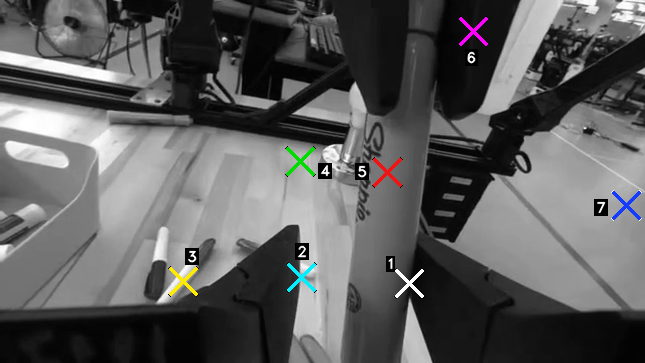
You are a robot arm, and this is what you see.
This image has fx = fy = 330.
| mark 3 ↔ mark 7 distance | 353.6 centimeters |
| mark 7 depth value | 266.7 centimeters |
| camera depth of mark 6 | 7.0 centimeters |
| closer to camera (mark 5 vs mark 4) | mark 5 |
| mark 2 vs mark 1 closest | mark 1 |
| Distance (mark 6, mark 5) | 3.7 centimeters |
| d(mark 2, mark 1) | 25.0 centimeters |
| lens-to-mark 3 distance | 28.3 centimeters |
